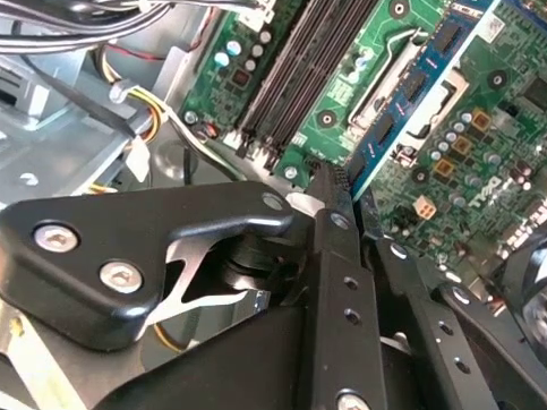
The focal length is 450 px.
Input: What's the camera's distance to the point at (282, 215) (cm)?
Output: 11.5cm
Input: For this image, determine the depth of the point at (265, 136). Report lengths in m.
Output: 0.283m
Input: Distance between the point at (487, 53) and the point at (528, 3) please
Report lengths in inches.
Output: 1.5in
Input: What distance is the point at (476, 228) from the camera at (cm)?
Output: 31.3cm
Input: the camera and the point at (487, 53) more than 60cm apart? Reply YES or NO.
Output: NO
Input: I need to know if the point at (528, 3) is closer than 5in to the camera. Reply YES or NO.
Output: NO
